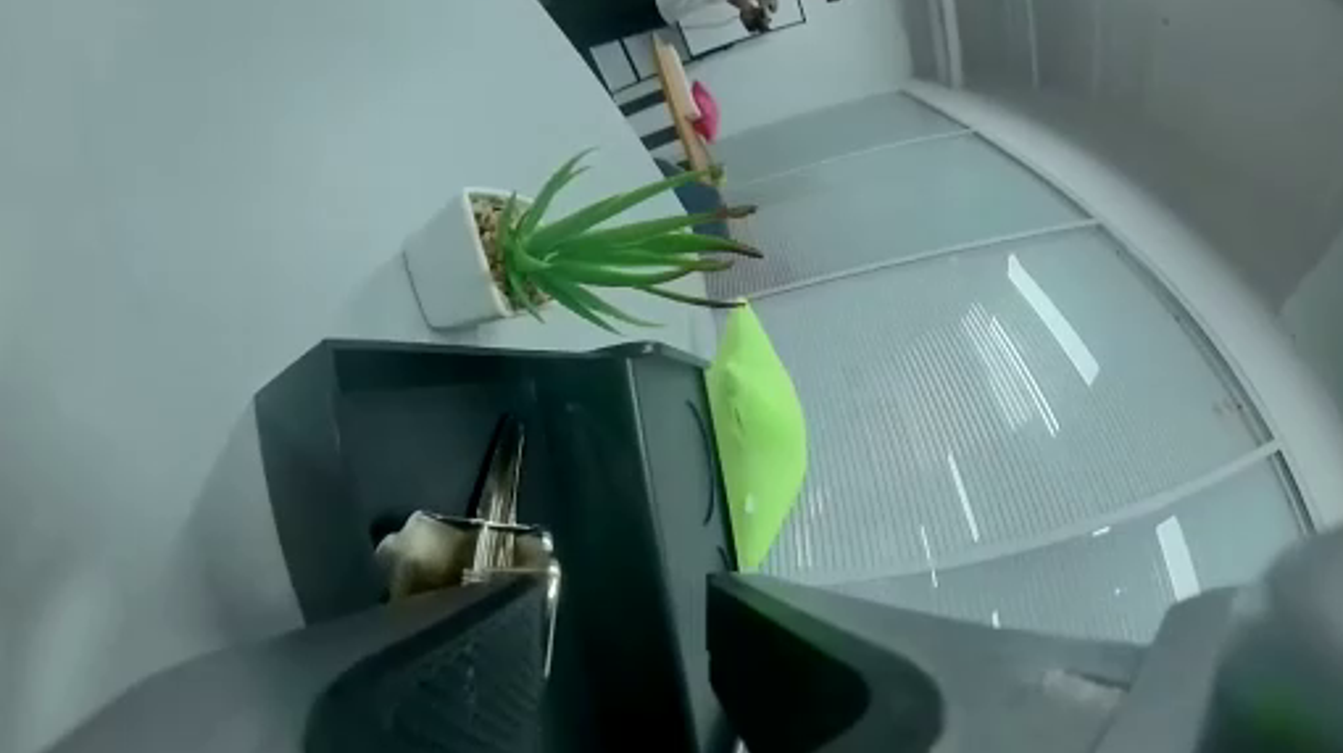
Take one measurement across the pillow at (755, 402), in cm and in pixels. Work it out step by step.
Real span ≈ 31.4 cm
Edge pixels: (738, 308), (779, 533)
Apparent span = sqrt((779 - 738)^2 + (533 - 308)^2) = 229 px
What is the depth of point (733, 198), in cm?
198.4
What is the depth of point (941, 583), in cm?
65.7
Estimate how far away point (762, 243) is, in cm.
164.0
